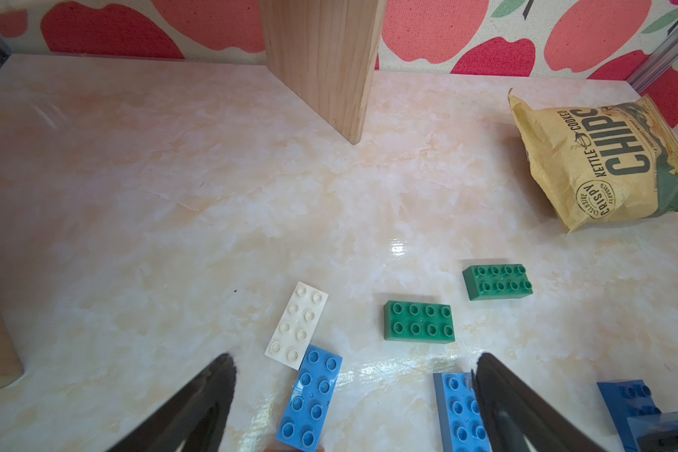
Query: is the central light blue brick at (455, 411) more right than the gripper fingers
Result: yes
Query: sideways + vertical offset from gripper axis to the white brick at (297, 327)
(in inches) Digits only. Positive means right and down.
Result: (-2.1, 3.6)
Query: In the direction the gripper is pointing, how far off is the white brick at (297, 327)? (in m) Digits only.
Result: 0.098
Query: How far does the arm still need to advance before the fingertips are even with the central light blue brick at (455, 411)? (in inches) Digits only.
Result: 2.2
